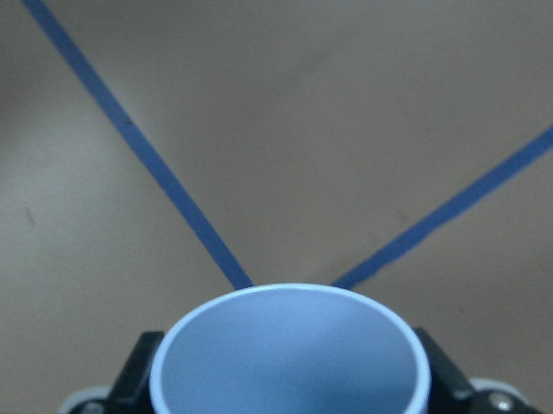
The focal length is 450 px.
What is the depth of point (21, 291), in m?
0.248
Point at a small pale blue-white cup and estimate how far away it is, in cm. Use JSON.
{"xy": [289, 361], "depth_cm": 14.4}
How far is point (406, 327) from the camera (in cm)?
13.0
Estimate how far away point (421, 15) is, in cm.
24.4
